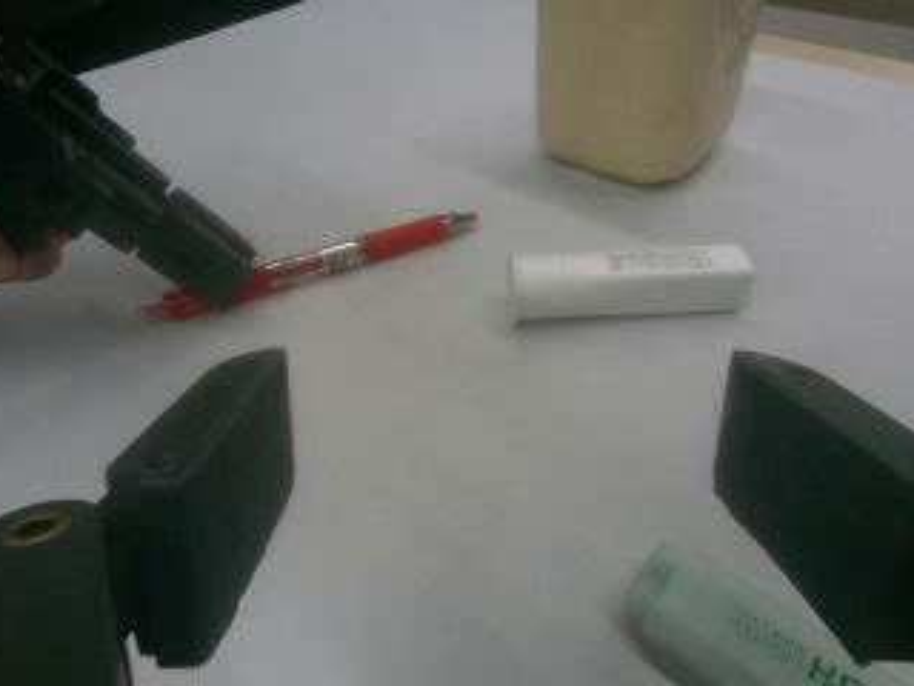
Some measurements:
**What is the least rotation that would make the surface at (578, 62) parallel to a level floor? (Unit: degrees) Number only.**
87

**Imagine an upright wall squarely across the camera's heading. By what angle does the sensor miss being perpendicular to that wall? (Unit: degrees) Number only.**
46

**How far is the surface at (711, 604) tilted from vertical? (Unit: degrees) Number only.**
88

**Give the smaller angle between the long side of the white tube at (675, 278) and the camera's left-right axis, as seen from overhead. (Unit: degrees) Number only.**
5

